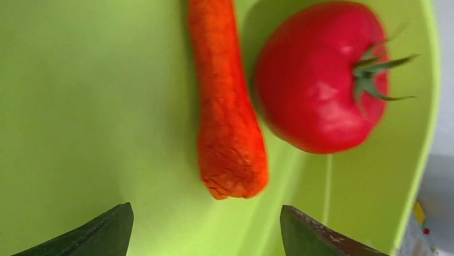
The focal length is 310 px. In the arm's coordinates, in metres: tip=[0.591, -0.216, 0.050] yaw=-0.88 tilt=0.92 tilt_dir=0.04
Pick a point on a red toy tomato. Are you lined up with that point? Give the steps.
Red toy tomato: at (323, 65)
Going straight down, the gripper lands at: (171, 196)
Gap right in the picture ≈ 0.052 m
Gap up in the picture ≈ 0.069 m
Picture right, in the arm's axes = (cos(yaw), sin(yaw)) = (cos(-0.88), sin(-0.88)) = (0.637, -0.771)
Picture up, in the arm's axes = (-sin(yaw), cos(yaw)) = (0.771, 0.637)
Move = gap right × picture right + gap up × picture up = 0.052 × (0.637, -0.771) + 0.069 × (0.771, 0.637) = (0.086, 0.004) m
Target = tip + move = (0.591, -0.216) + (0.086, 0.004) = (0.677, -0.212) m
Distance to move = √(0.086² + 0.004²) = 0.086 m
Lined up (within 0.02 m)? 0.086 ≥ 0.02, so no
